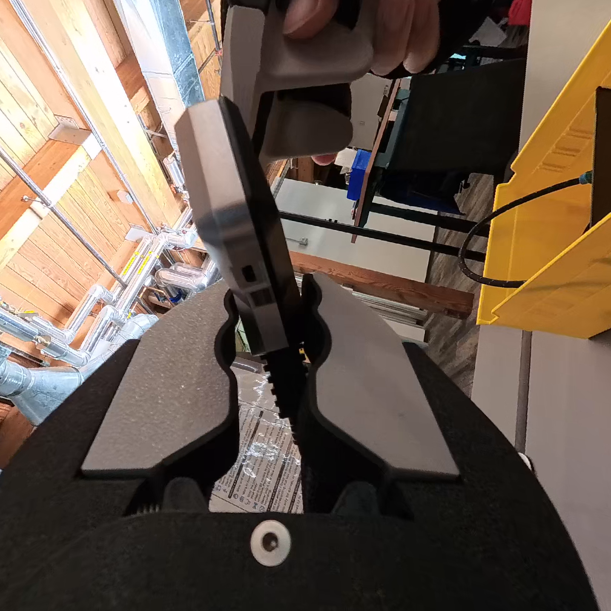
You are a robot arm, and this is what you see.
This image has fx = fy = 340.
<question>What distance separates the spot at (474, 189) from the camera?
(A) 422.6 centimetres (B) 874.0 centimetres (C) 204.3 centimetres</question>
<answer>A</answer>
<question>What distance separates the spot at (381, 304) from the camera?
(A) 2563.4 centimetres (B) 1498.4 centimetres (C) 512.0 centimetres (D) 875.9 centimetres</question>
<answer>C</answer>
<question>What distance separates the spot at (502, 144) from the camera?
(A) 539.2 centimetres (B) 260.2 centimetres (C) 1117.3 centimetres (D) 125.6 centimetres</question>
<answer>D</answer>
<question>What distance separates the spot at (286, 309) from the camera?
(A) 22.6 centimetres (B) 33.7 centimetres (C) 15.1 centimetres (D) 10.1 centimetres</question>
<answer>D</answer>
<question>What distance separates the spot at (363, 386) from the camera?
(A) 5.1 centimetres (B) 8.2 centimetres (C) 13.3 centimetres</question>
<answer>B</answer>
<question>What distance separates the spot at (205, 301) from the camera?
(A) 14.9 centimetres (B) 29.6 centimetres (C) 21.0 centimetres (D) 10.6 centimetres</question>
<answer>D</answer>
